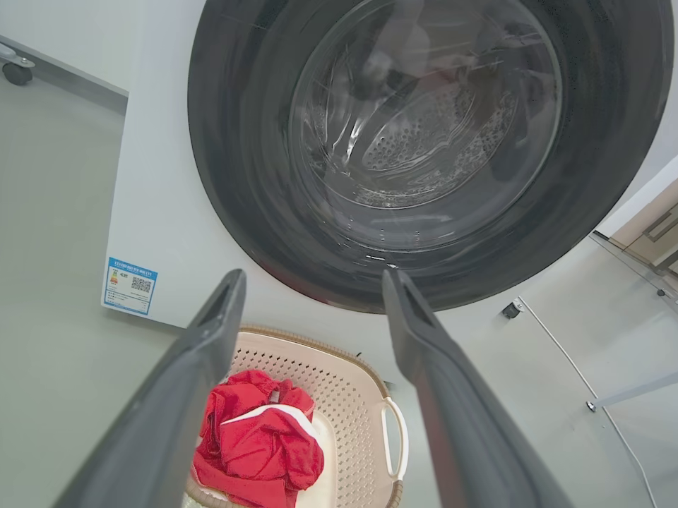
Pixel [337, 372] vs pixel [632, 113], which is nearer the lens?
Answer:
pixel [632, 113]
distance camera pixel [364, 307]
Measure in cm. Just the number.
Answer:
51.1
Estimate the true distance between pixel [549, 361] and pixel [160, 192]. Measure in cm. Just the number.
Answer:
138.2
Estimate depth: pixel [160, 192]. Measure in cm. Just the number.
Answer:
41.9
